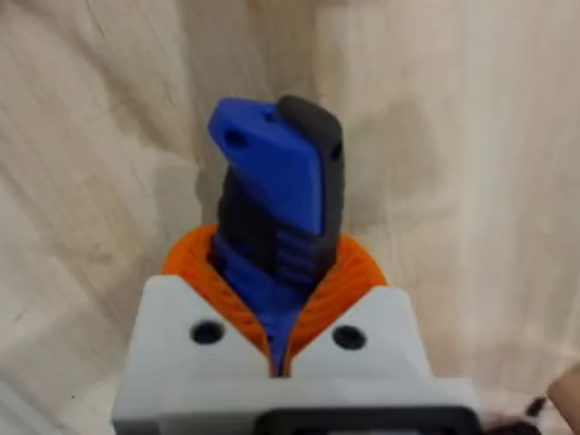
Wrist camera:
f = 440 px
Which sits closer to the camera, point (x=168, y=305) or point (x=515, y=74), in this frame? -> Looks like point (x=168, y=305).
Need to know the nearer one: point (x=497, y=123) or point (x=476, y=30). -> The closer one is point (x=476, y=30).
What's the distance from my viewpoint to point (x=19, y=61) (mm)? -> 180 millimetres or so.
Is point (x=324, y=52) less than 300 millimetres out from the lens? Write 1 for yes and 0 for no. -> 1
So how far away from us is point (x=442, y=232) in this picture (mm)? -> 296 millimetres from the camera.
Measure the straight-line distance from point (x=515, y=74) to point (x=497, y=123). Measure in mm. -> I get 28 millimetres.
